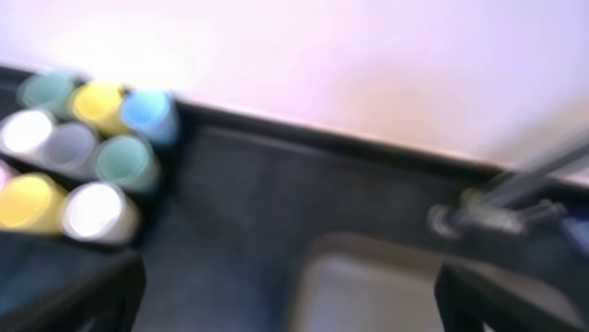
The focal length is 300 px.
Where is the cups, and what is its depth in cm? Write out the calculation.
Pixel: (92, 210)
Opposite edges: (96, 242), (105, 182)
Size in pixels = sqrt((105 - 96)^2 + (242 - 182)^2) = 61 px
Actual size ≈ 8.1 cm
Distance from the camera = focal length * actual size / size in pixels = 300 * 8.1 / 61 = 39.8 cm
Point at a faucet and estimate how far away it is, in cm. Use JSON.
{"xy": [497, 217], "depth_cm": 42.9}
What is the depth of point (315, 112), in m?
0.48
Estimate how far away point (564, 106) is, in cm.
36.0
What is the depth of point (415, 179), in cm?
51.5
